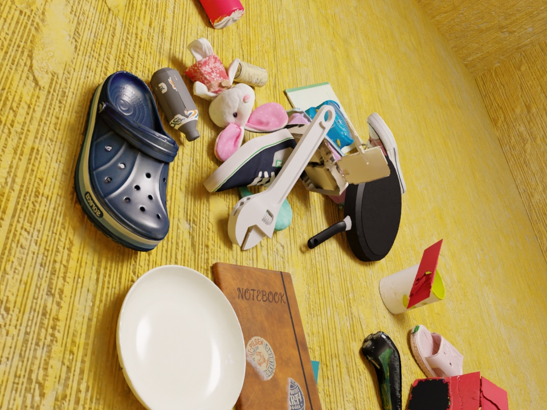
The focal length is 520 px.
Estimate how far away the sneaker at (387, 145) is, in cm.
125.5
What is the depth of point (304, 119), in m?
0.996
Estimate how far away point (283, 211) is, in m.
0.838
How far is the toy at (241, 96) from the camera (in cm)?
85.0
